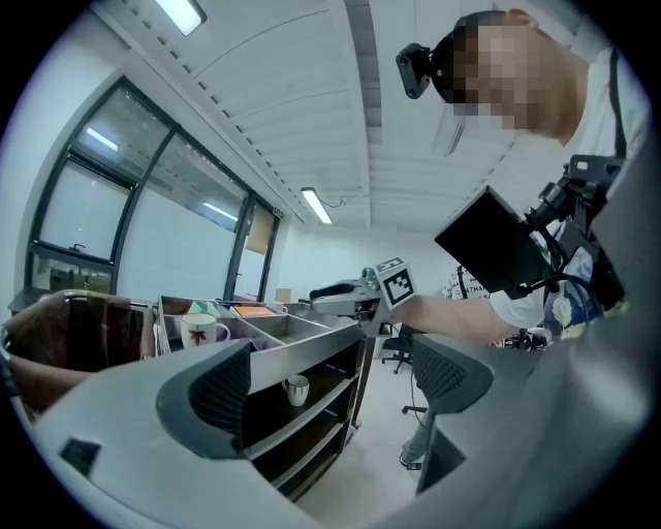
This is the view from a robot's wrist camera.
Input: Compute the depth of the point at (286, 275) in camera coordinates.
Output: 136.1 in.
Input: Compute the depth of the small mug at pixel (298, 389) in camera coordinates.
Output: 17.2 in.
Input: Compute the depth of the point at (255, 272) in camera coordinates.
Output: 116.7 in.
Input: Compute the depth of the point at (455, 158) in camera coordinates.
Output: 58.1 in.
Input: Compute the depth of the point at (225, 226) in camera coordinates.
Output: 86.0 in.
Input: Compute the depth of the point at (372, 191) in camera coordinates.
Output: 104.8 in.
